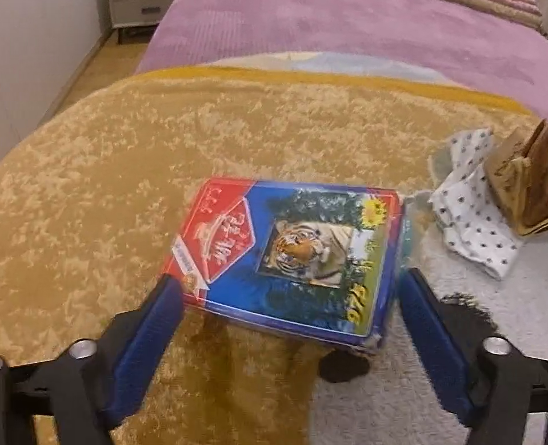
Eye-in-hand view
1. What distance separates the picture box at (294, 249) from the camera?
approximately 0.127 m
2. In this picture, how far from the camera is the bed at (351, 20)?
approximately 0.822 m
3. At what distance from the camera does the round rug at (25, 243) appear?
approximately 0.157 m
